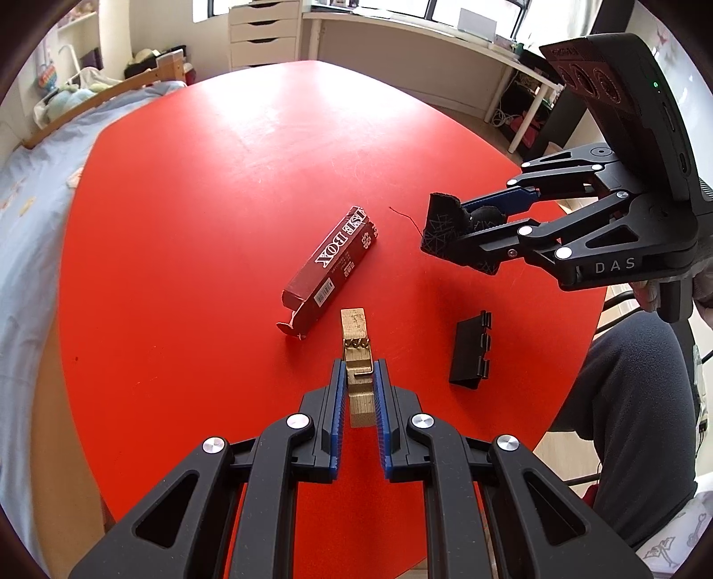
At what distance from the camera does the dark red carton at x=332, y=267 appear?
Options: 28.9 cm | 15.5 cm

15.5 cm

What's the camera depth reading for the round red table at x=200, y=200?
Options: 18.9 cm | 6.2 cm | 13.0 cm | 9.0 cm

18.9 cm

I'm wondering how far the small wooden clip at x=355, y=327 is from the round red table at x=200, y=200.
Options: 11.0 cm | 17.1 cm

17.1 cm

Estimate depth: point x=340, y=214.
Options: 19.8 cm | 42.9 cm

19.8 cm

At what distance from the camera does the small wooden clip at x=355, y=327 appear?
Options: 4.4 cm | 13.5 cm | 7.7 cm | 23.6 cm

13.5 cm

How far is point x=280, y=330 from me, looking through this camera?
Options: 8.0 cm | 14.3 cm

14.3 cm

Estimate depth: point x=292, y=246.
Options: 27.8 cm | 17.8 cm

17.8 cm

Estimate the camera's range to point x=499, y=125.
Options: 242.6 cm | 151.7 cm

151.7 cm

